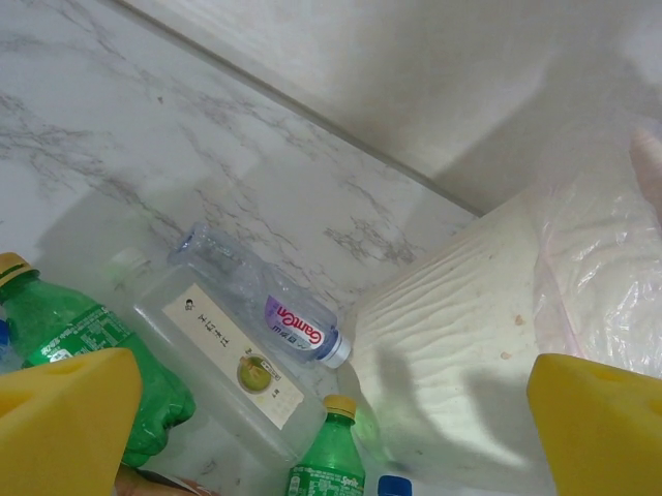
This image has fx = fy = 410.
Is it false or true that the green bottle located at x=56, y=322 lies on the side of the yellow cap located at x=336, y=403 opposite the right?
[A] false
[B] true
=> [B]
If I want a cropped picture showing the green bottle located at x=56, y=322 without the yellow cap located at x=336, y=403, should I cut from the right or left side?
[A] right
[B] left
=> [A]
